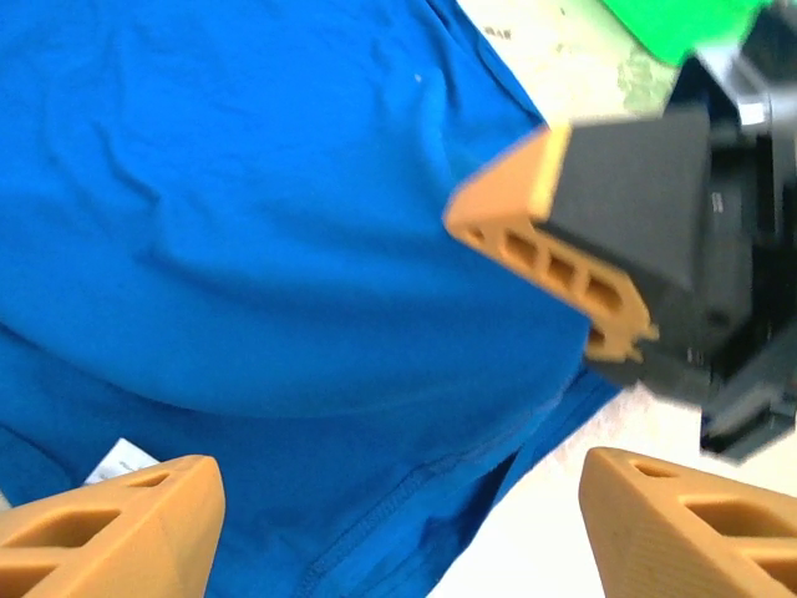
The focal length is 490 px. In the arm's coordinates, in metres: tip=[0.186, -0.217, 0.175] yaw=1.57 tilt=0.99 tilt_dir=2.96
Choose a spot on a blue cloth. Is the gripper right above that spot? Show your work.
Blue cloth: at (249, 224)
Spot straight below the gripper: (304, 525)
Offset right in the image ≈ -0.048 m
Offset up in the image ≈ 0.156 m
Image right, in the arm's axes = (cos(yaw), sin(yaw)) = (cos(1.57), sin(1.57)) = (0.001, 1.000)
Image up, in the arm's axes = (-sin(yaw), cos(yaw)) = (-1.000, 0.001)
Move = offset right × image right + offset up × image up = -0.048 × (0.001, 1.000) + 0.156 × (-1.000, 0.001) = (-0.156, -0.048) m
Target = tip + move = (0.186, -0.217) + (-0.156, -0.048) = (0.030, -0.265) m
Length of the move = √((-0.156)² + (-0.048)²) = 0.163 m
Lined up (within 0.02 m)? 0.163 ≥ 0.02, so no
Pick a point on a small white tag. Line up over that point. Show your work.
Small white tag: at (118, 461)
Spot straight below the gripper: (304, 525)
Offset right in the image ≈ -0.086 m
Offset up in the image ≈ 0.023 m
Image right, in the arm's axes = (cos(yaw), sin(yaw)) = (cos(1.57), sin(1.57)) = (0.001, 1.000)
Image up, in the arm's axes = (-sin(yaw), cos(yaw)) = (-1.000, 0.001)
Move = offset right × image right + offset up × image up = -0.086 × (0.001, 1.000) + 0.023 × (-1.000, 0.001) = (-0.023, -0.086) m
Target = tip + move = (0.186, -0.217) + (-0.023, -0.086) = (0.163, -0.303) m
Length of the move = √((-0.023)² + (-0.086)²) = 0.089 m
Lined up already (within 0.02 m)? 0.089 ≥ 0.02, so no
